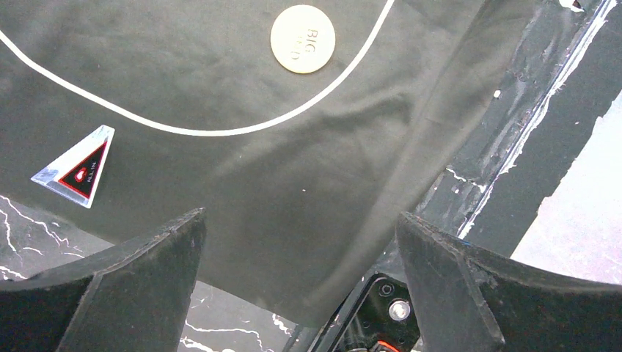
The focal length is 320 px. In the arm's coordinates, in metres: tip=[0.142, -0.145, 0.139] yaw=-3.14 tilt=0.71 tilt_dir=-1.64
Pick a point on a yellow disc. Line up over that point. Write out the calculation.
Yellow disc: at (303, 29)
Where the gripper would land: (292, 175)
Gap right in the image ~ 0.008 m
Gap up in the image ~ 0.116 m
Image right, in the arm's axes = (cos(yaw), sin(yaw)) = (cos(-3.14), sin(-3.14)) = (-1.000, -0.002)
Image up, in the arm's axes = (-sin(yaw), cos(yaw)) = (0.002, -1.000)
Move = gap right * image right + gap up * image up = 0.008 * (-1.000, -0.002) + 0.116 * (0.002, -1.000) = (-0.008, -0.116) m
Goal = tip + move = (0.142, -0.145) + (-0.008, -0.116) = (0.134, -0.261) m
Distance to move = sqrt((-0.008)**2 + (-0.116)**2) = 0.116 m
Already lined up (within 0.02 m)? 0.116 >= 0.02, so no
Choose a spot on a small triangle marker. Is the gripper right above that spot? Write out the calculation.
Small triangle marker: at (70, 176)
Where the gripper would land: (292, 175)
Gap right in the image ~ -0.159 m
Gap up in the image ~ 0.005 m
Image right, in the arm's axes = (cos(yaw), sin(yaw)) = (cos(-3.14), sin(-3.14)) = (-1.000, -0.002)
Image up, in the arm's axes = (-sin(yaw), cos(yaw)) = (0.002, -1.000)
Move = gap right * image right + gap up * image up = -0.159 * (-1.000, -0.002) + 0.005 * (0.002, -1.000) = (0.159, -0.005) m
Goal = tip + move = (0.142, -0.145) + (0.159, -0.005) = (0.301, -0.150) m
Distance to move = sqrt(0.159**2 + (-0.005)**2) = 0.159 m
Lined up (within 0.02 m)? 0.159 >= 0.02, so no
